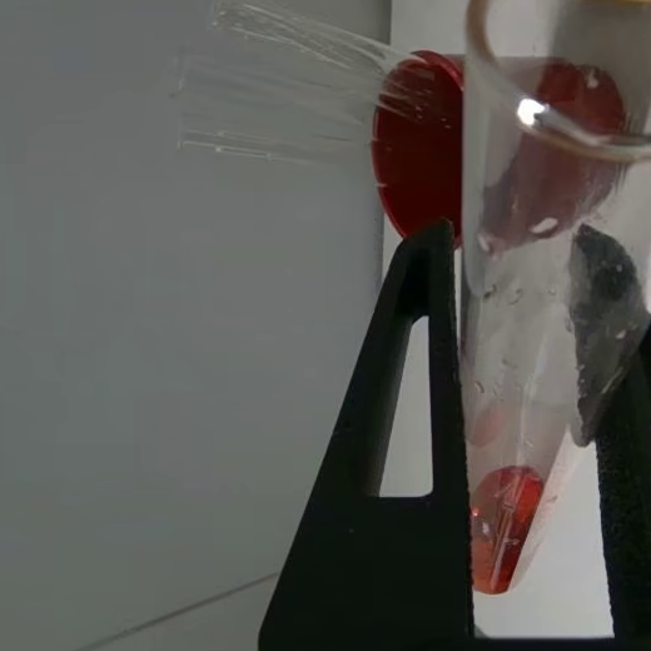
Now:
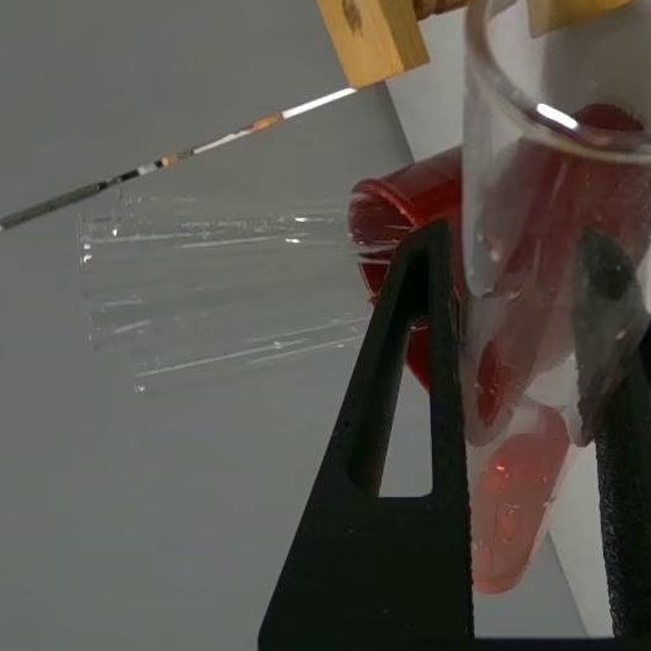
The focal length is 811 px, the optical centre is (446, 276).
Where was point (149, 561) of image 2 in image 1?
[51, 318]
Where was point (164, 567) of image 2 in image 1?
[62, 328]
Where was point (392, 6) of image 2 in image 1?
out of view
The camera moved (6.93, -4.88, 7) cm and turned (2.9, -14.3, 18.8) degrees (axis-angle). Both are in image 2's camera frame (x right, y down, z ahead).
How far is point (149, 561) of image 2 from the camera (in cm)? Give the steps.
Same point in image 1: (51, 318)
Lens distortion: small
With the camera's turn undone = (51, 318) rotated by (-2.9, 14.3, -18.8) degrees = (311, 439)
Parallax in x = 311 − 149 = 162 px
Pixels from centre = 311 − 446 = -135 px
Depth = (focal length × move right − pixels from centre × move ahead) ÷ parallax = (811 × 6.93 − (-135) × 7) ÷ 162 = (5620.23 − (-945)) ÷ 162 = 6565.23 ÷ 162 = 40.5 cm
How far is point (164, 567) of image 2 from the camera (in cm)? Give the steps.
Same point in image 1: (62, 328)
Lens distortion: small
With the camera's turn undone = (62, 328) rotated by (-2.9, 14.3, -18.8) degrees = (323, 445)
Parallax in x = 323 − 164 = 159 px
Pixels from centre = 323 − 446 = -123 px
Depth = (focal length × move right − pixels from centre × move ahead) ÷ parallax = (811 × 6.93 − (-123) × 7) ÷ 159 = (5620.23 − (-861)) ÷ 159 = 6481.23 ÷ 159 = 40.8 cm
